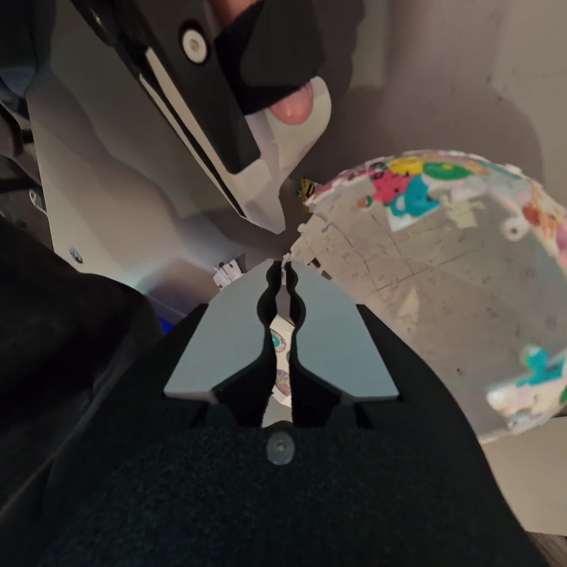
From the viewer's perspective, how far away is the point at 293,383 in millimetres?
74

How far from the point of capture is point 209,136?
0.261ft

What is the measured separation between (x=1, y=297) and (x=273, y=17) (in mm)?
216

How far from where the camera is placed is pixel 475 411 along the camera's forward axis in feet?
0.262

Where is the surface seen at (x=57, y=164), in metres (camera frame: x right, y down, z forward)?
(-0.307, -0.161, 0.323)

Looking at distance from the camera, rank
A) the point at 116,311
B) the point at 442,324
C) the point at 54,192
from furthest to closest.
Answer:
the point at 54,192
the point at 116,311
the point at 442,324

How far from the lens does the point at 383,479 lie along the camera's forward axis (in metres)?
0.045

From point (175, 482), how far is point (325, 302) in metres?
0.070

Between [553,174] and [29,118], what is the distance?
51.5 centimetres

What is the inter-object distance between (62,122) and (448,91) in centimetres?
38.5

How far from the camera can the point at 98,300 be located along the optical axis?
8.17 inches

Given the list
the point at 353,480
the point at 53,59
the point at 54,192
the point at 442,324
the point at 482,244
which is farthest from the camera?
the point at 54,192

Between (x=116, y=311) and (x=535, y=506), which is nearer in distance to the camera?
(x=116, y=311)

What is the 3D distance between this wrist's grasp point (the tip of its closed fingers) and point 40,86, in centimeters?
36.1

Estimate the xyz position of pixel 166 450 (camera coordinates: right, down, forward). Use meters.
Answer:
(-0.024, 0.034, 0.048)

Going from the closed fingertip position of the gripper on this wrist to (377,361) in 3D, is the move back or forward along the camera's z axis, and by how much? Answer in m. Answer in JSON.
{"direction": "back", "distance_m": 0.071}

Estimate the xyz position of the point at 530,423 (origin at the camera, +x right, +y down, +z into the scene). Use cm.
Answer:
(7.2, 4.1, 7.0)

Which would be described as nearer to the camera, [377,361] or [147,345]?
[377,361]

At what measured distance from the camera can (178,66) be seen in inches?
2.44

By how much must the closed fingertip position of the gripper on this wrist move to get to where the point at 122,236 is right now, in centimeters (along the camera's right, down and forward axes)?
(-22.8, -5.6, 19.5)

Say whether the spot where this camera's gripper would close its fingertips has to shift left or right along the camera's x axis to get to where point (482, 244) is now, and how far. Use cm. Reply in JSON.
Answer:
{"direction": "right", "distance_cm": 5.7}

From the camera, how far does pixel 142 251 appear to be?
335 millimetres

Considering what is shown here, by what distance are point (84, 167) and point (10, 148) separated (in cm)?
13.9

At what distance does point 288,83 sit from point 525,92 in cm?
12.6

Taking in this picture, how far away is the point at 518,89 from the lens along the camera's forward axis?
0.116m

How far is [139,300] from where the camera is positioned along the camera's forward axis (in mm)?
230
